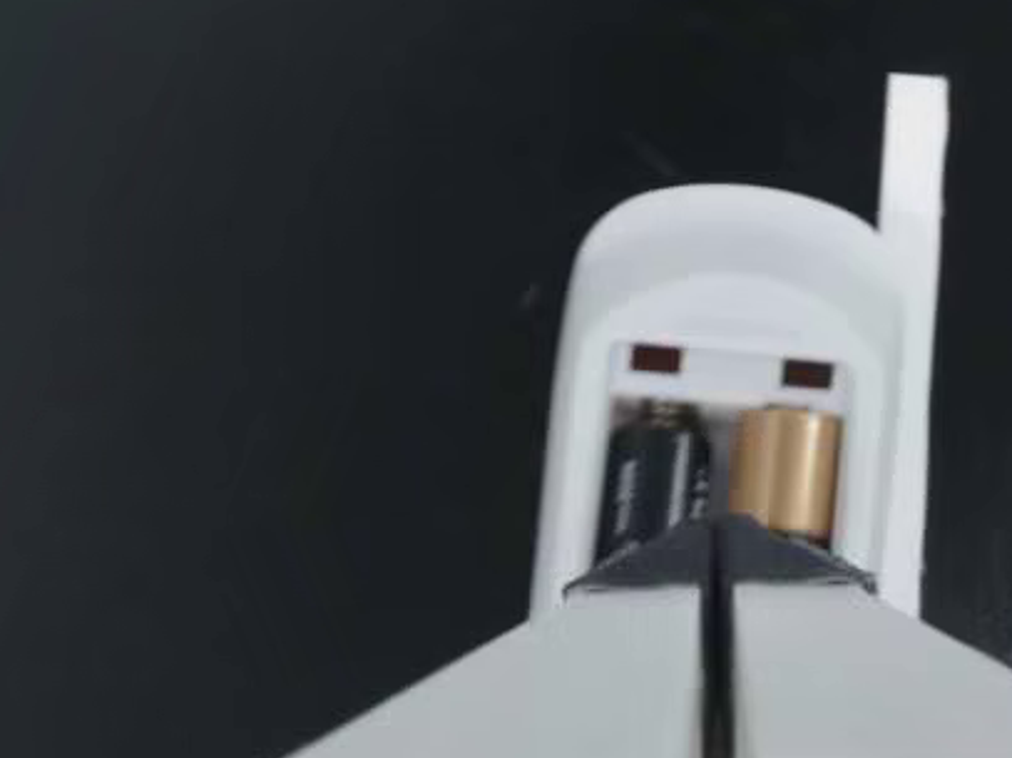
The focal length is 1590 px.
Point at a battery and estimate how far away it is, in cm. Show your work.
Position in the image: (657, 458)
Endpoints: (604, 477), (710, 491)
Span in the image = sqrt((710 - 604)^2 + (491 - 477)^2) = 107 px
Actual span ≈ 1.4 cm
Depth = focal length * actual span / span in the image = 1590 * 1.4 / 107 = 20.8 cm
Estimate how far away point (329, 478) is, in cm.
23.7
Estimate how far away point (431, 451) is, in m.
0.239
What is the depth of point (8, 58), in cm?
25.4
